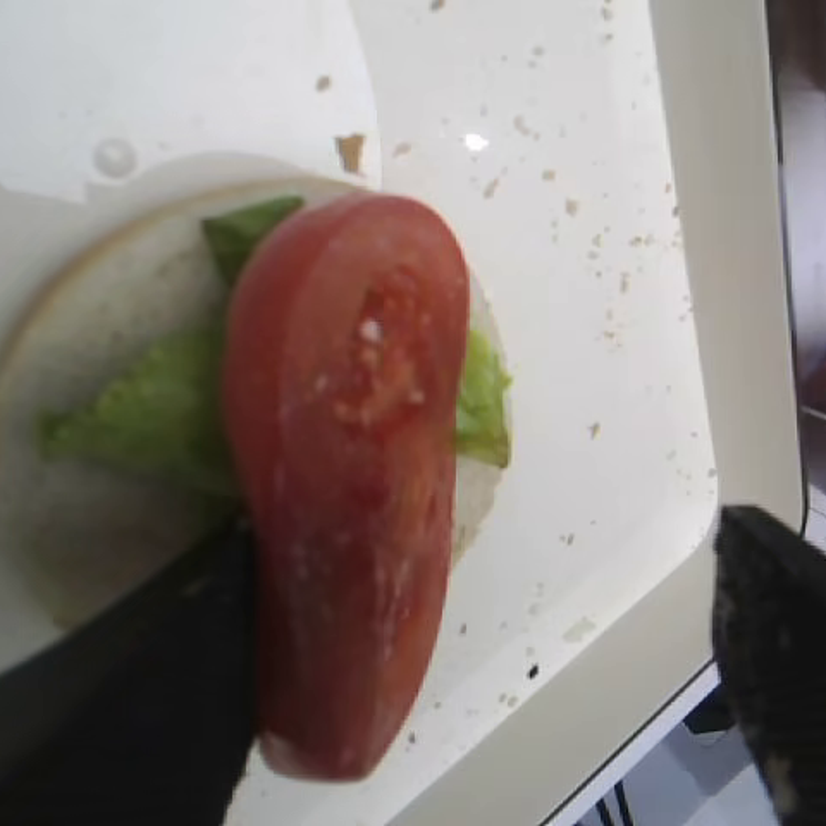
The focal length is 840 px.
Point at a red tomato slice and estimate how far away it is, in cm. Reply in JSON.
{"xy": [346, 343], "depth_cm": 11.1}
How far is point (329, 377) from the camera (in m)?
0.109
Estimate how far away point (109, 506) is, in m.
0.132
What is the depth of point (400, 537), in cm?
12.0
